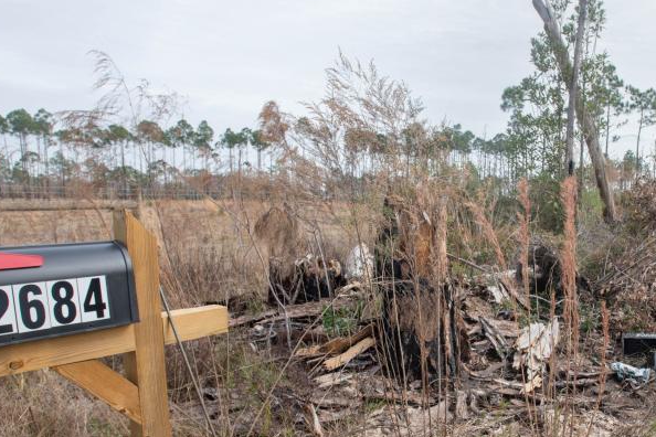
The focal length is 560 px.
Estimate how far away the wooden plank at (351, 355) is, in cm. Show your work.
Endpoints: (323, 369), (375, 340)
Real span ≈ 46.1 cm
Apparent span = √((375 − 323)² + (369 − 340)²) = 60 px
Distance from the camera = focal length × real span ÷ apparent span = 560 × 46.1 ÷ 60 = 430.3 cm
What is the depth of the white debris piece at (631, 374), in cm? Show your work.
Endpoints: (610, 369), (652, 376)
Real span ≈ 34.0 cm
Apparent span = √((652 − 610)² + (376 − 369)²) = 43 px
Distance from the camera = focal length × real span ÷ apparent span = 560 × 34.0 ÷ 43 = 442.8 cm
